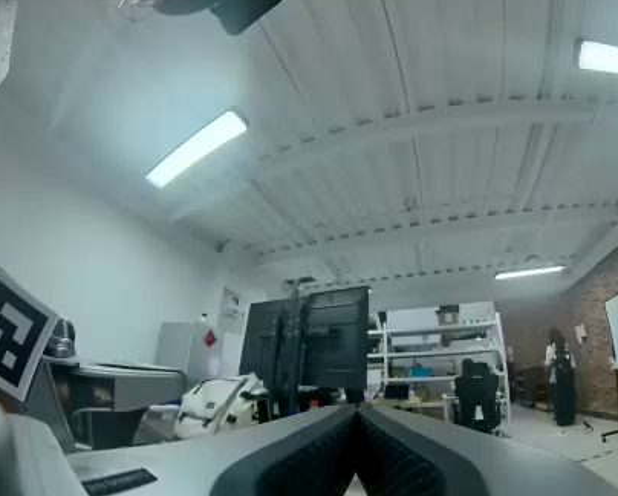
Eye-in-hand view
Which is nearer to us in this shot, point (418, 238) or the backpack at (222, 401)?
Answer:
The backpack at (222, 401).
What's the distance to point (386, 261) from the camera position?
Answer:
12.8 feet.
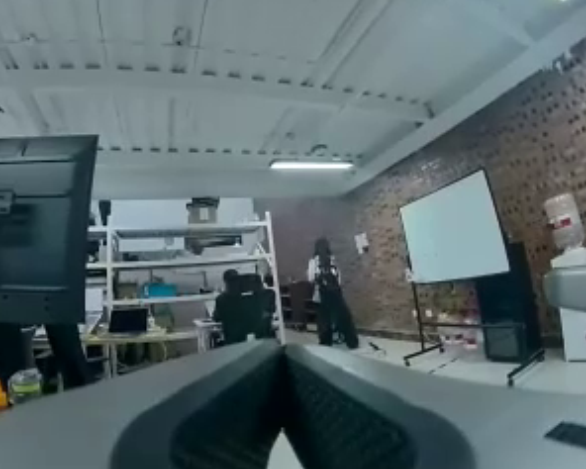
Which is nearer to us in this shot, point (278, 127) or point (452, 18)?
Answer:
Point (452, 18).
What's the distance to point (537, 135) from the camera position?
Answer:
7.8 feet.
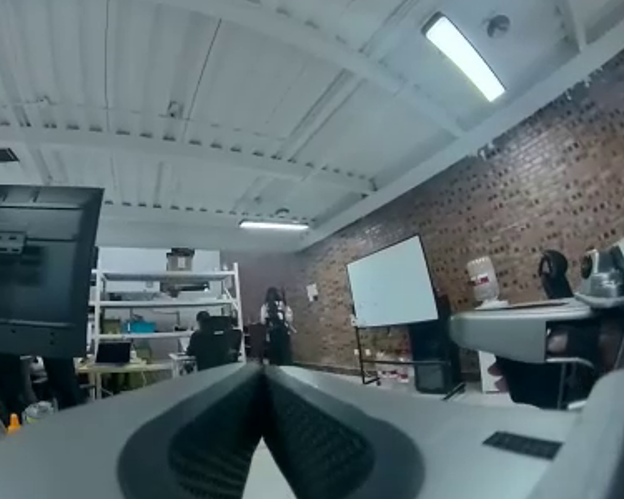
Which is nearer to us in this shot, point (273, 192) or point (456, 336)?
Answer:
Point (456, 336).
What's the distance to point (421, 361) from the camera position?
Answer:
9.2 feet.
